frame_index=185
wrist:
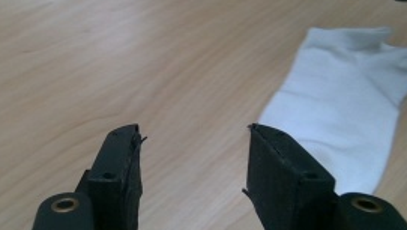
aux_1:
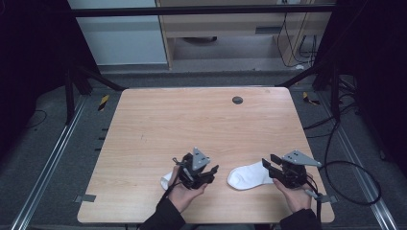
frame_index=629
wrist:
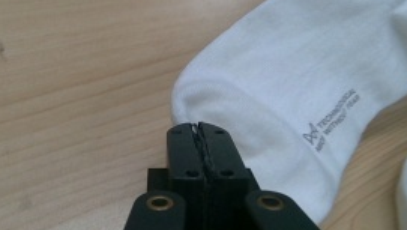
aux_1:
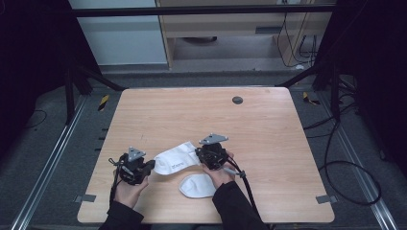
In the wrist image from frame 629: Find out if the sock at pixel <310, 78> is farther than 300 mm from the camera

no

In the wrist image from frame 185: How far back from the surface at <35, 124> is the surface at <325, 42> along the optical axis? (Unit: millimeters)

The range offset of the surface at <325, 42> beyond the surface at <35, 124> is 76 mm.

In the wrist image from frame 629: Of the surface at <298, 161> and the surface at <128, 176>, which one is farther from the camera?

Out of the surface at <128, 176> and the surface at <298, 161>, the one further from the camera is the surface at <128, 176>.

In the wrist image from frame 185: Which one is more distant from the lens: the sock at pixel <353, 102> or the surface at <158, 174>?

Between the sock at pixel <353, 102> and the surface at <158, 174>, the object deeper in the scene is the sock at pixel <353, 102>.

